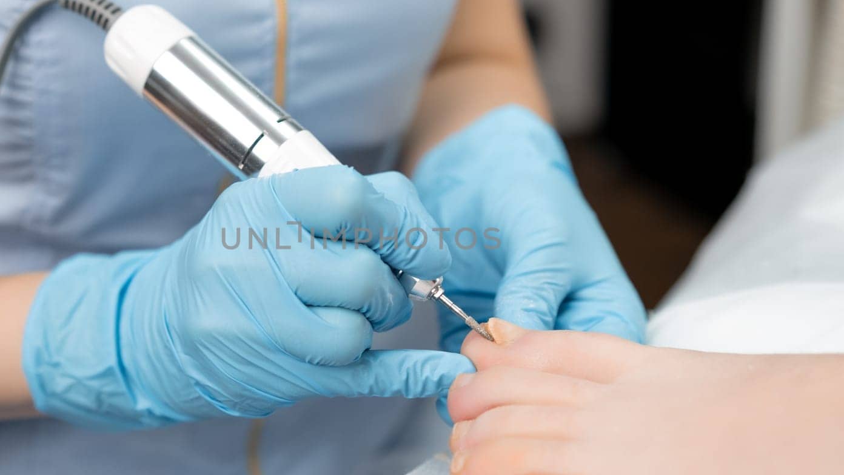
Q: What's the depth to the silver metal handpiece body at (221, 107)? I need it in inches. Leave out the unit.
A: 17
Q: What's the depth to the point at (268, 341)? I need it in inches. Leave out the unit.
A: 17
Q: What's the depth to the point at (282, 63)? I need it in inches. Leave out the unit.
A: 19
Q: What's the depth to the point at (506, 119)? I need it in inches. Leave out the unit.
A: 22
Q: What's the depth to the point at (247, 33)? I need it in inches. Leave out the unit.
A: 19
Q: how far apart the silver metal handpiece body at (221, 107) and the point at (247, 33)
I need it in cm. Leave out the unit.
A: 6
